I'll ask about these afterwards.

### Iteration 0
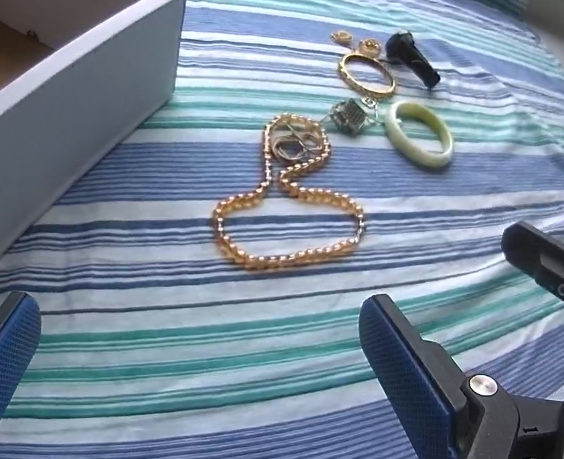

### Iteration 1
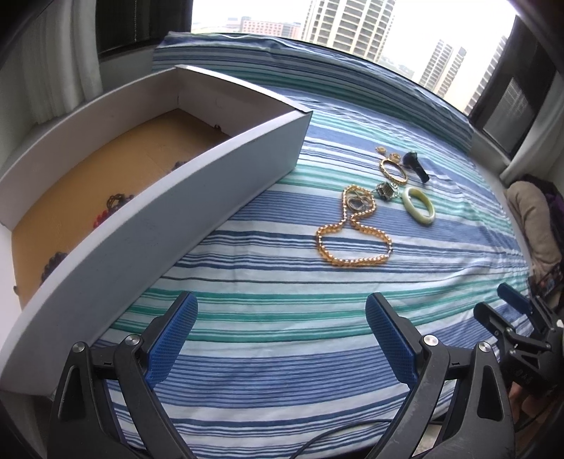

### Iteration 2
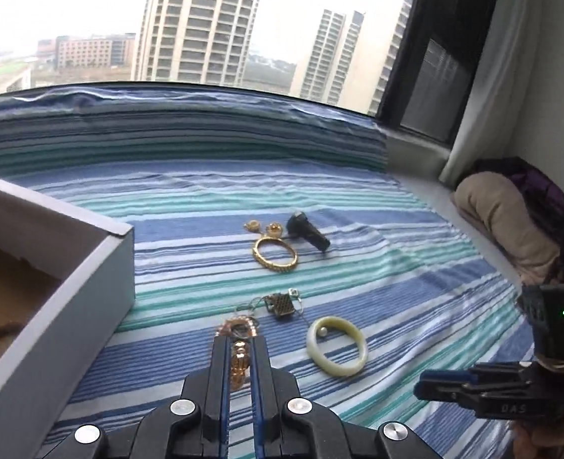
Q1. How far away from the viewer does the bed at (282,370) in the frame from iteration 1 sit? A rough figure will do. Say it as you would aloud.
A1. One hundred seventy-four millimetres.

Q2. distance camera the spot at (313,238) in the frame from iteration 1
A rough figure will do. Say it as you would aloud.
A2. Two hundred sixty millimetres.

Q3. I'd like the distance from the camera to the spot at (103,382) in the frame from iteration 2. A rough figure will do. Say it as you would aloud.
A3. Two hundred seventeen millimetres.

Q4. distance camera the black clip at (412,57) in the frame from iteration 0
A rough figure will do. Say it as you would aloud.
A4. Four hundred twenty millimetres.

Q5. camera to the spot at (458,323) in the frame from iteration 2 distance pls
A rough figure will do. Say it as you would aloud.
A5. Four hundred forty-eight millimetres.

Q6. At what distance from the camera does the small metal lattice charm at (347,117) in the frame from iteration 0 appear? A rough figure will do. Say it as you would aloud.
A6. Three hundred fifty-one millimetres.

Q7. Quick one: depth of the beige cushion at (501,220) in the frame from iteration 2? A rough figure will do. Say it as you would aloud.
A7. Eight hundred fifteen millimetres.

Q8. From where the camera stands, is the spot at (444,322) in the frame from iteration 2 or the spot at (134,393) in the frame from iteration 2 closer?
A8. The spot at (134,393) in the frame from iteration 2.

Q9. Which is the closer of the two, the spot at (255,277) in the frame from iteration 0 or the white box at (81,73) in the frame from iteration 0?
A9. The white box at (81,73) in the frame from iteration 0.

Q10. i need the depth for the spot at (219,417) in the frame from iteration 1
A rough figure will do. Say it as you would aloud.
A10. One hundred thirty-eight millimetres.

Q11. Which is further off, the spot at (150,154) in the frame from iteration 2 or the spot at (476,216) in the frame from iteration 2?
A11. The spot at (476,216) in the frame from iteration 2.

